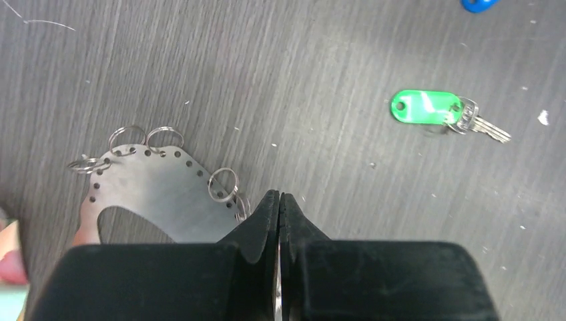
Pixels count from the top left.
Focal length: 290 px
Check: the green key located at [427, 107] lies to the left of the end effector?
Nope
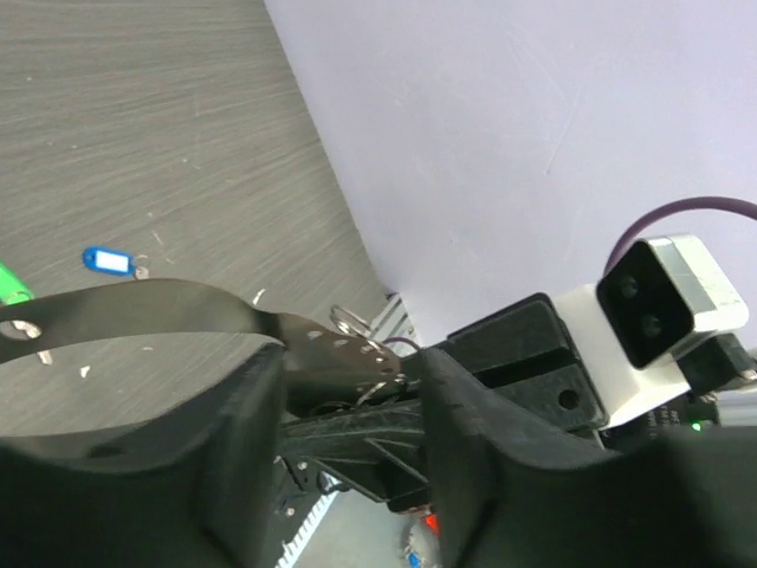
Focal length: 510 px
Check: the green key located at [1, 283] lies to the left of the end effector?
Yep
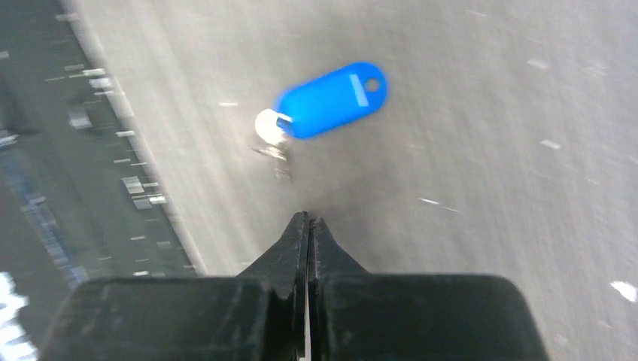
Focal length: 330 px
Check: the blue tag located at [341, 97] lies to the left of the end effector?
Nope
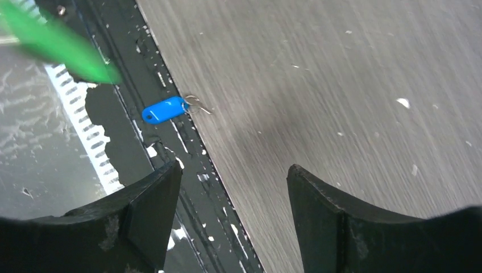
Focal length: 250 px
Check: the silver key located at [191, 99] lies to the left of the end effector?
Yep
